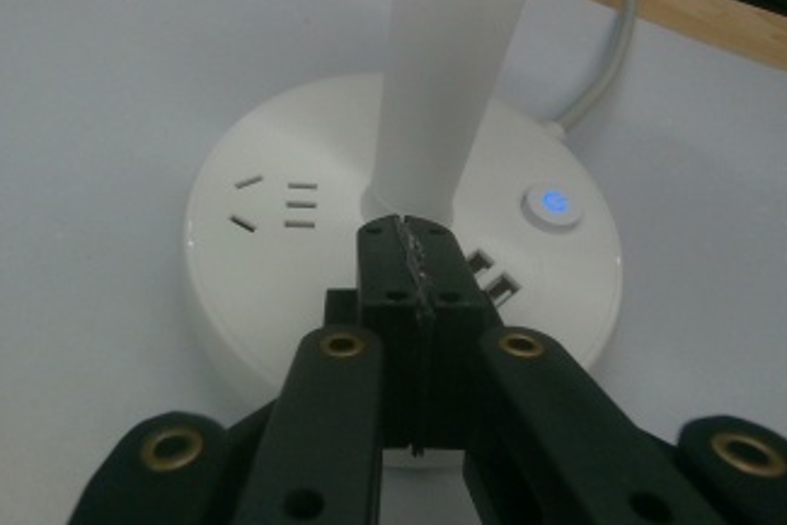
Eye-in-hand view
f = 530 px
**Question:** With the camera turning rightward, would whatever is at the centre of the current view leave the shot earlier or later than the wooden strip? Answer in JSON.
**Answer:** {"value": "earlier"}

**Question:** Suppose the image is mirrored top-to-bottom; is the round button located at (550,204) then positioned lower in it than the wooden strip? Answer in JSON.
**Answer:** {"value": "no"}

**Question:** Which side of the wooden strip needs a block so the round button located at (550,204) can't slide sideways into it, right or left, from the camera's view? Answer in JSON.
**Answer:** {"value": "left"}

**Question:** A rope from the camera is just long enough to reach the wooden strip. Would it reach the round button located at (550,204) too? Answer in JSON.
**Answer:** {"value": "yes"}

